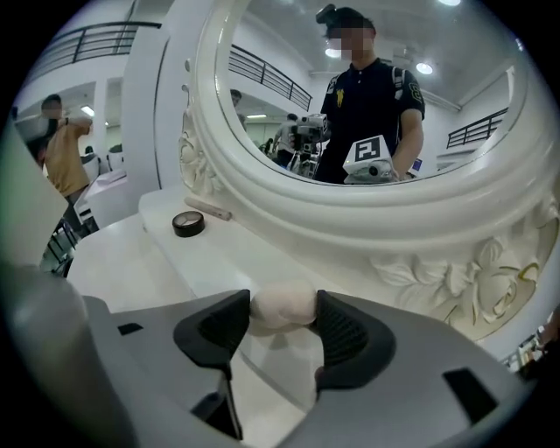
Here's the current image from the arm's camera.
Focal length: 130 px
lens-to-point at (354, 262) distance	12.0 centimetres.
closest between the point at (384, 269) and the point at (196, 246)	The point at (384, 269).
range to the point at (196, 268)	13.2 centimetres.
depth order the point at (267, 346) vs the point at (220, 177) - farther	The point at (220, 177).
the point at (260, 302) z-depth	9.4 centimetres.
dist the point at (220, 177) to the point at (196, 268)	12.8 centimetres.
